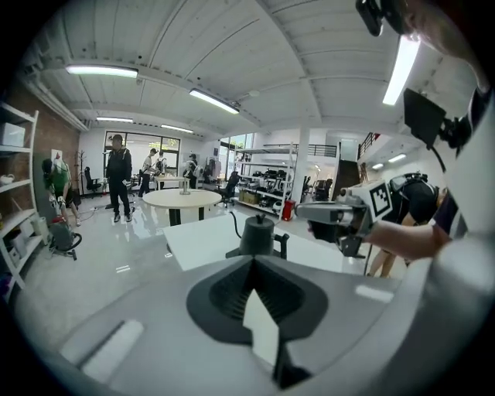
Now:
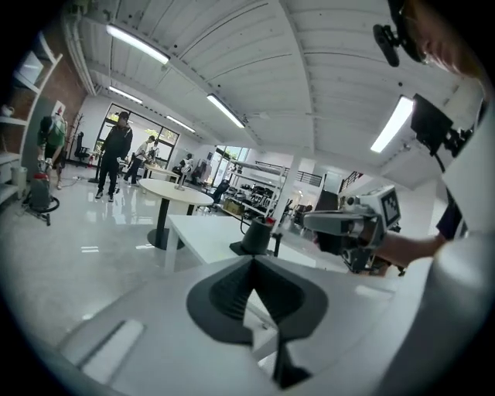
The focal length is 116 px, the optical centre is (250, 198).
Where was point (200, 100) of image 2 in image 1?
[186, 99]
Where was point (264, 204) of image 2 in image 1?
[279, 188]
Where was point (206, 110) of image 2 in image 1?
[196, 108]
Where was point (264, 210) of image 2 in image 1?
[281, 194]
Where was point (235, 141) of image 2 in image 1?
[235, 129]
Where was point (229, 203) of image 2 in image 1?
[244, 194]
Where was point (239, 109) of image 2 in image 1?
[228, 95]
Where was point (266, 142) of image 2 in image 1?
[266, 122]
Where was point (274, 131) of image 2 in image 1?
[273, 108]
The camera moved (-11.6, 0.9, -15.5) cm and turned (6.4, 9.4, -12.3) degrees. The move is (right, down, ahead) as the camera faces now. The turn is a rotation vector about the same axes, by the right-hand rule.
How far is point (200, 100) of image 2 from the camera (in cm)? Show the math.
Match in image 1: (186, 99)
Lens distortion: too large to triangulate
Depth: about 240.1 cm
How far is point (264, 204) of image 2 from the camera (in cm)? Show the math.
Match in image 1: (279, 188)
Lens distortion: small
Corrected for the turn = (279, 188) rotated by (-6.4, -9.4, 12.3) degrees = (260, 205)
Parallax in x = 260 - 264 = -4 px, too small to triangulate
Depth: about 310.9 cm
